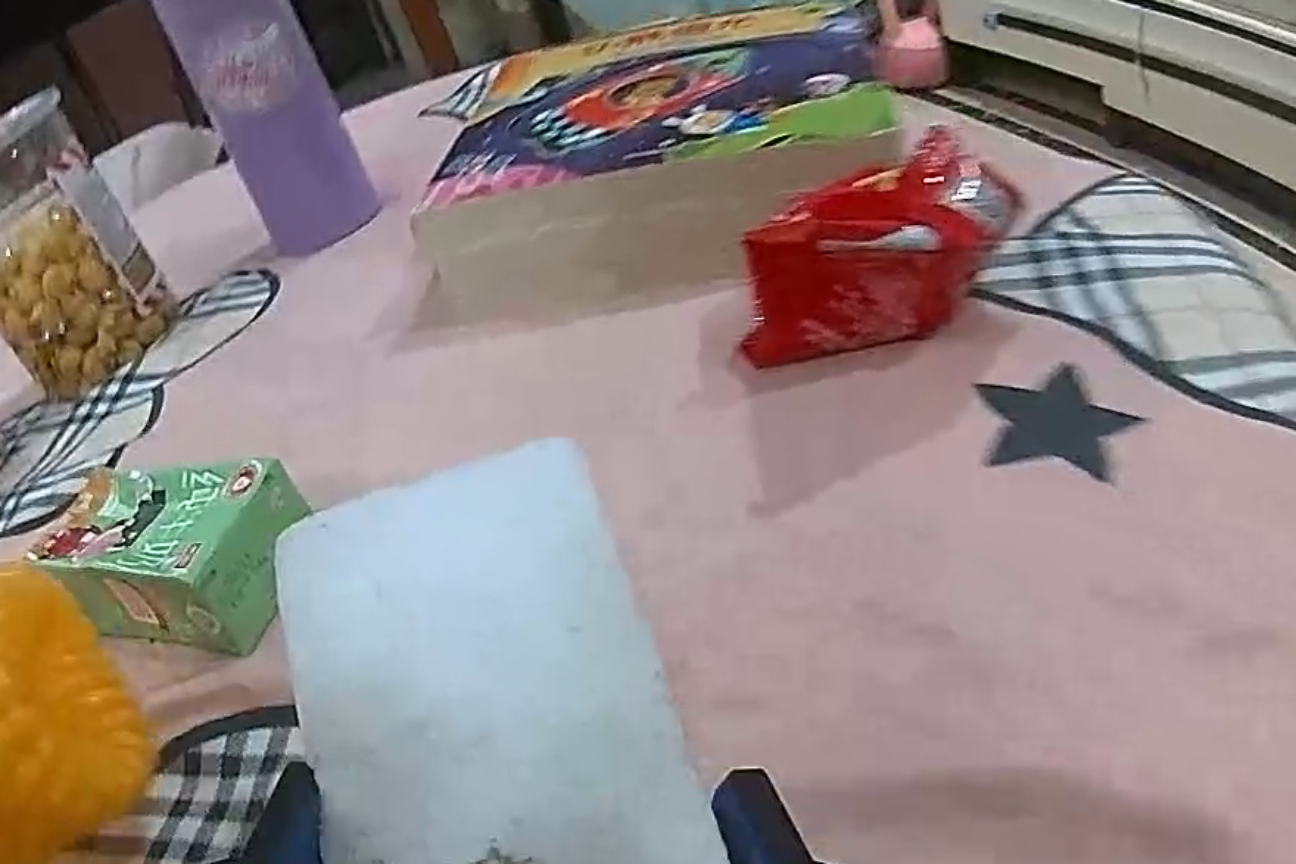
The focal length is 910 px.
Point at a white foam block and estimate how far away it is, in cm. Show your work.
Location: (486, 705)
Edge pixels: (322, 808), (673, 700)
Size in the image = √((673 - 322)² + (808 - 700)²) = 367 px
True size ≈ 4.5 cm
Distance from the camera = focal length × true size / size in the image = 910 × 4.5 / 367 = 11.2 cm
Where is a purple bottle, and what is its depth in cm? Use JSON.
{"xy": [280, 87], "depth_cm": 39.3}
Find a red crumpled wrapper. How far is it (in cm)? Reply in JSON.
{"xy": [869, 264], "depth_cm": 22.2}
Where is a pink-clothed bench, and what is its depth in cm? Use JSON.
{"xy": [1016, 602], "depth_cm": 16.6}
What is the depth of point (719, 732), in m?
0.17
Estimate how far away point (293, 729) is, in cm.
20.7
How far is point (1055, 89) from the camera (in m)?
1.27
